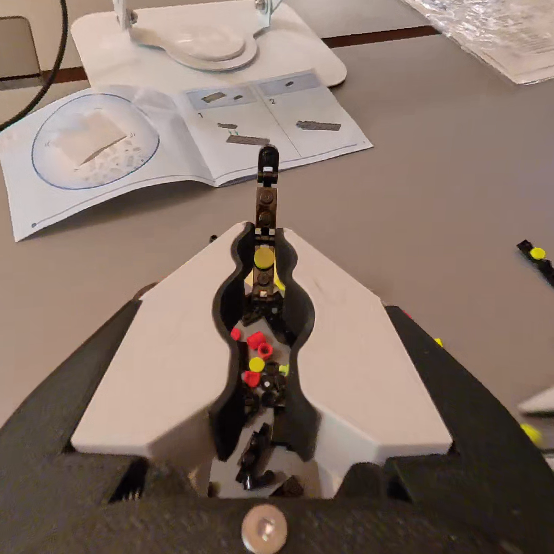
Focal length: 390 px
What is the depth value of the black leg strip at (x=266, y=206)? Tell me briefly.

About 148 millimetres from the camera.

What is the depth value of point (x=226, y=136)? Tell me briefly.

About 290 millimetres from the camera.

What is the depth value of point (x=212, y=306)? Tell me briefly.

About 94 millimetres from the camera.

What is the depth value of point (x=340, y=168)? Tell me briefly.

About 295 millimetres from the camera.

What is the depth value of point (x=79, y=107)? Tell me briefly.

About 263 millimetres from the camera.

What is the depth value of point (x=233, y=335)? Tell me briefly.

About 207 millimetres from the camera.

How far do you reckon point (x=462, y=381) is from the black leg strip at (x=266, y=206)? Tell me briefly.

Approximately 95 millimetres.

